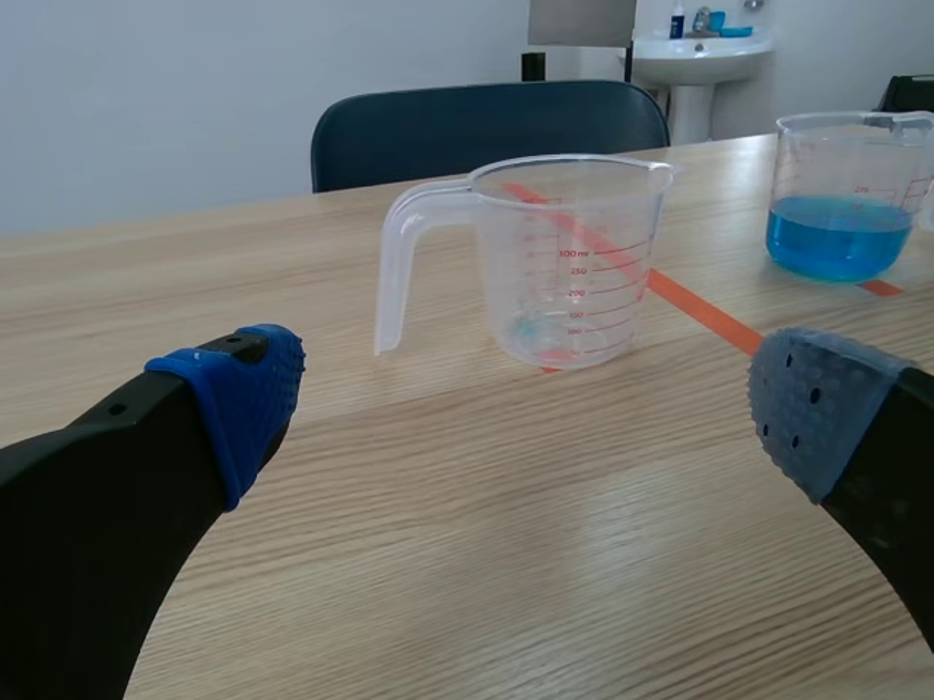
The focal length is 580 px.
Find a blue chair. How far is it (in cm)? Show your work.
Pixel: (467, 130)
Endpoints: (311, 147), (655, 102)
Apparent span = sqrt((655 - 311)^2 + (147 - 102)^2) = 347 px
True span ≈ 42.5 cm
Distance = focal length * true span / apparent span = 580 * 42.5 / 347 = 71.0 cm
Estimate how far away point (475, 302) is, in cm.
35.4
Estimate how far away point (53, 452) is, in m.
0.061
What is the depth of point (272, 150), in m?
1.480
